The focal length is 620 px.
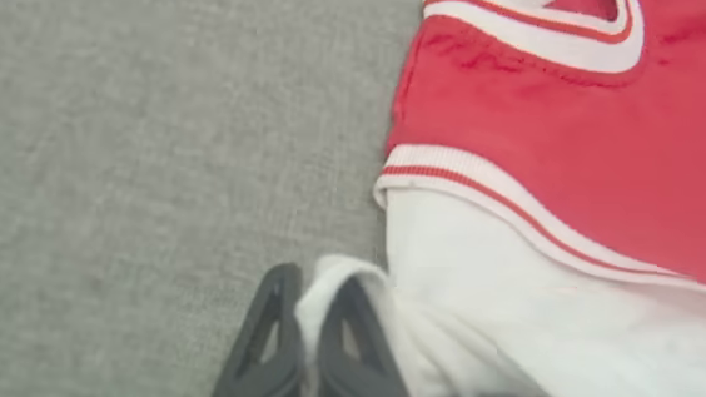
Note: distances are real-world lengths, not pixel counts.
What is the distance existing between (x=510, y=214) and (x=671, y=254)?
54 millimetres

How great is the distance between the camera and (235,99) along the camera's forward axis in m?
0.170

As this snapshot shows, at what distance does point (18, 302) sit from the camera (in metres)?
0.118

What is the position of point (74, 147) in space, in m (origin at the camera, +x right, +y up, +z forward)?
(-0.066, 0.012, 0.145)

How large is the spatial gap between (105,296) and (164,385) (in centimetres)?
2.3

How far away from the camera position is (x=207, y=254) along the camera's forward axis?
0.137m

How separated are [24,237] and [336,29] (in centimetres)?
12.0

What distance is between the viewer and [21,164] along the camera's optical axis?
5.40 inches

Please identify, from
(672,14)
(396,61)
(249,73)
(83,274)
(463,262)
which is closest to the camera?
(83,274)

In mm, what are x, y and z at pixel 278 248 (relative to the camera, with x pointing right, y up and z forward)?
(-18, -12, 143)

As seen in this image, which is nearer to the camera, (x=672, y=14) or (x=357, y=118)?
(x=357, y=118)

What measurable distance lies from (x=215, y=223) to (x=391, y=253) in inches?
1.67

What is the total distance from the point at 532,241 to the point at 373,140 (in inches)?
2.05

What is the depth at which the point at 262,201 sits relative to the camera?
15.1cm

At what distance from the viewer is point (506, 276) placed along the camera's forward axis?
153 millimetres

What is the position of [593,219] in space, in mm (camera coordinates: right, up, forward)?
(69, -6, 178)

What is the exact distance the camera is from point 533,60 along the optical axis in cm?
22.5

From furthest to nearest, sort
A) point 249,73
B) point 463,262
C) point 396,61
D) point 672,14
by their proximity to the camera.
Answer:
point 672,14 → point 396,61 → point 249,73 → point 463,262

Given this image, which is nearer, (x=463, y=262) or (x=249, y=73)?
(x=463, y=262)

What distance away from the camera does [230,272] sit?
0.444 ft

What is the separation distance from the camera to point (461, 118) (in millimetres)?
189

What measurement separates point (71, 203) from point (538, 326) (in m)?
0.110
